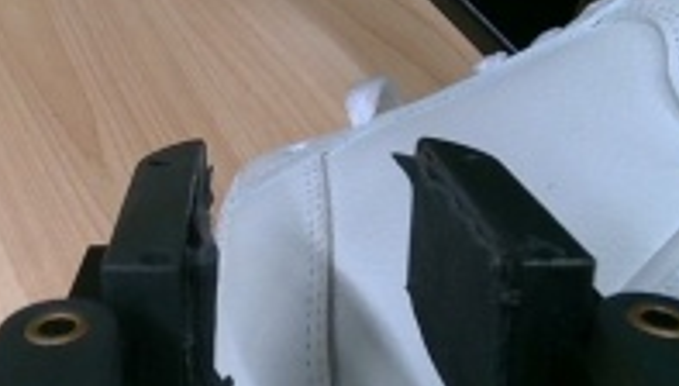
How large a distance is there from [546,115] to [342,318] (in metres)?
0.053

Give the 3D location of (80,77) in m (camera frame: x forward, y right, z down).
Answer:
(0.250, -0.090, -0.040)

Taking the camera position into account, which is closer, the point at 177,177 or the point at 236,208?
the point at 177,177

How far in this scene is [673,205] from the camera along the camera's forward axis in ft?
0.411

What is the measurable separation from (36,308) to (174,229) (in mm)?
17

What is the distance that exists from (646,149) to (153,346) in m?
0.092

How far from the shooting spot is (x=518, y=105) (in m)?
0.146

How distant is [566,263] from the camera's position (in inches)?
2.87

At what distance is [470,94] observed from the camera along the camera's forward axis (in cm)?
15.4

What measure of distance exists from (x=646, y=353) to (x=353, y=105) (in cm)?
10.4

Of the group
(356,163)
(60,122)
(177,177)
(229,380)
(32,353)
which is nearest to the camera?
(32,353)

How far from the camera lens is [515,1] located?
24.9 centimetres

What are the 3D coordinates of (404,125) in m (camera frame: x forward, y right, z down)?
(0.151, 0.013, -0.014)

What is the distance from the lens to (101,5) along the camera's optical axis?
264 mm

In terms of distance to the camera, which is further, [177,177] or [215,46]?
[215,46]

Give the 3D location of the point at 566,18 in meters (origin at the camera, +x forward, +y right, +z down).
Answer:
(0.245, 0.071, -0.056)

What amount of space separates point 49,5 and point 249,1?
0.075 metres

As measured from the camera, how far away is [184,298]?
0.247 feet

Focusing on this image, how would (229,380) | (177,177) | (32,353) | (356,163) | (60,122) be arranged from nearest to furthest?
1. (32,353)
2. (177,177)
3. (229,380)
4. (356,163)
5. (60,122)

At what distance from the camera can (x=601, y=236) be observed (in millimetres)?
126

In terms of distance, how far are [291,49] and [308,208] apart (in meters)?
0.126

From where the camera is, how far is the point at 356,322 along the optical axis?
125 millimetres

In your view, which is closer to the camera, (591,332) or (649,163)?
(591,332)
